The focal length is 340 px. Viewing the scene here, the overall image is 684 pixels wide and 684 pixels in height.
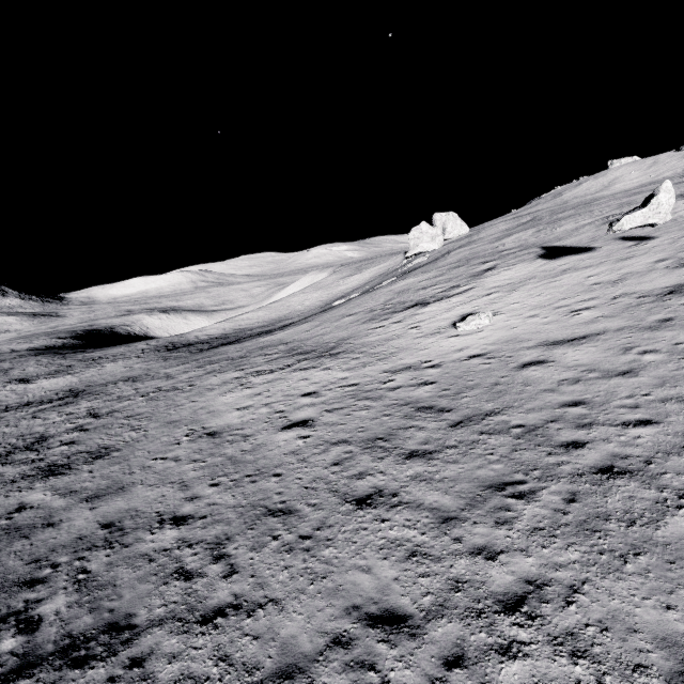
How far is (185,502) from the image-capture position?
11.2 metres

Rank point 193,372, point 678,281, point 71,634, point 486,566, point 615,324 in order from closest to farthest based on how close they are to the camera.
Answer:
1. point 486,566
2. point 71,634
3. point 615,324
4. point 678,281
5. point 193,372

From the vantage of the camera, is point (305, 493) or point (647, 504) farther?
point (305, 493)

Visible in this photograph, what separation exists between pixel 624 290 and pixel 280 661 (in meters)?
19.9

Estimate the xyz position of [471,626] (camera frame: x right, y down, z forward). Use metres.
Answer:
(2.16, 4.73, 5.68)

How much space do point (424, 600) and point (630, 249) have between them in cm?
2488

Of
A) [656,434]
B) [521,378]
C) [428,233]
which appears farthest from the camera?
[428,233]

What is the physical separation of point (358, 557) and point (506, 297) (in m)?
18.8

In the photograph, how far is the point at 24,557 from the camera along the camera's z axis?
10.4 m

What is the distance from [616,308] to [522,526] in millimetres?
12960

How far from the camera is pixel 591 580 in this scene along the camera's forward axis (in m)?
5.82

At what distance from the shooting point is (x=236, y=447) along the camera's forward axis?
14.2m

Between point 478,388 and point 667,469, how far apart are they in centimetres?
597

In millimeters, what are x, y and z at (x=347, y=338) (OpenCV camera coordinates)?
(437, -278, 25438)

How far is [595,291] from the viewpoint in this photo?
1769 centimetres

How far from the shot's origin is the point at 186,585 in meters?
7.99

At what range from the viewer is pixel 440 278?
107 ft

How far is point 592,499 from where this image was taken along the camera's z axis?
23.9ft

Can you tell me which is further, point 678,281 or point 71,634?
point 678,281

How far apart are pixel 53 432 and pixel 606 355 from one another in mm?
30711

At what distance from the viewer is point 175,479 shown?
12.9 meters

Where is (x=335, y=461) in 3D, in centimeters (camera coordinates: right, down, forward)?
(-23, 393, 1127)

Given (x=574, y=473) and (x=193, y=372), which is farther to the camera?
(x=193, y=372)
